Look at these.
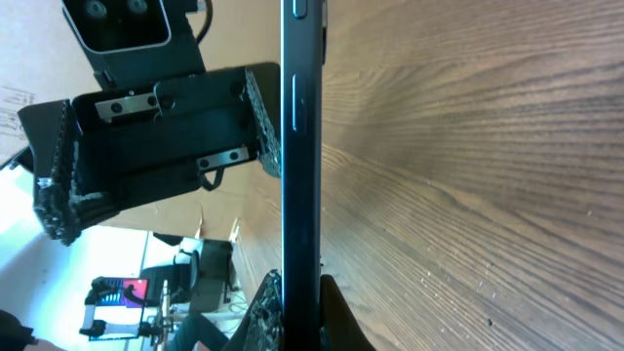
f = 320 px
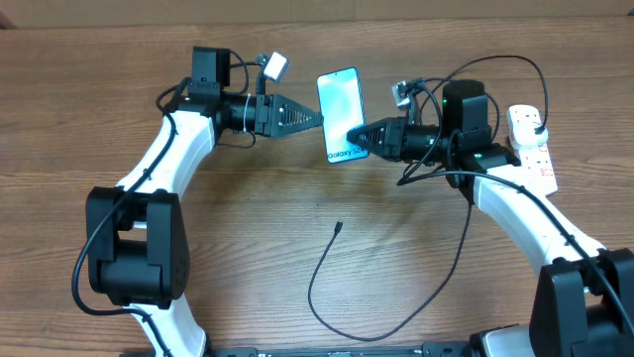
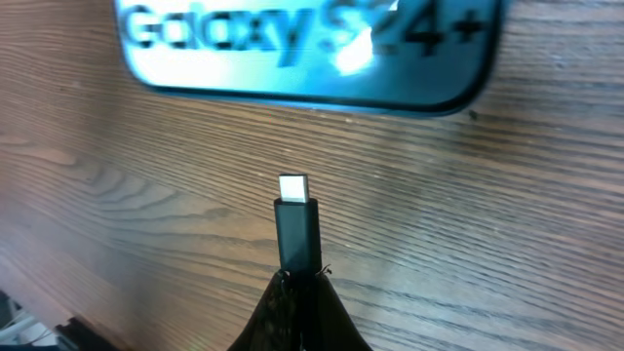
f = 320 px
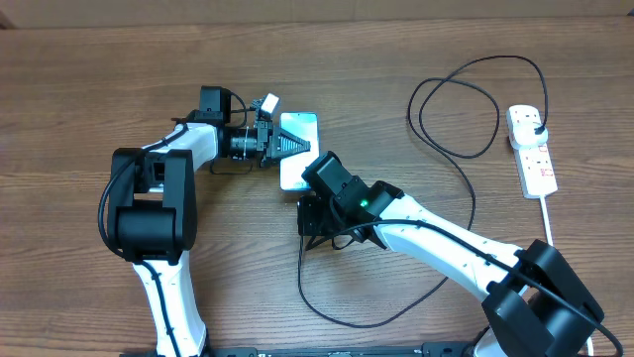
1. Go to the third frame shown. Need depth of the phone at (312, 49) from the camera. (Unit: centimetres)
5.5 cm
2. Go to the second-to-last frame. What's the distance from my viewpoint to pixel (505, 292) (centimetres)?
13.4 cm
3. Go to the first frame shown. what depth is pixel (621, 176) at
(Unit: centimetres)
18.7 cm
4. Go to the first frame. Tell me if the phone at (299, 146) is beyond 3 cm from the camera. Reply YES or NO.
YES
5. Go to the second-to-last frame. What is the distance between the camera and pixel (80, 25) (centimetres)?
23.7 cm
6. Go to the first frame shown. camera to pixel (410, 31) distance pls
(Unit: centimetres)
38.4 cm
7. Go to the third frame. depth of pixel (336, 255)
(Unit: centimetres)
17.1 cm
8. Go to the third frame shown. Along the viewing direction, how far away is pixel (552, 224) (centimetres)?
12.1 cm
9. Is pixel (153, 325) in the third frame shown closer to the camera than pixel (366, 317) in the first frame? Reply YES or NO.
YES
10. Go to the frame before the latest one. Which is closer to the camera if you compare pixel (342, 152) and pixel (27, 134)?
pixel (342, 152)
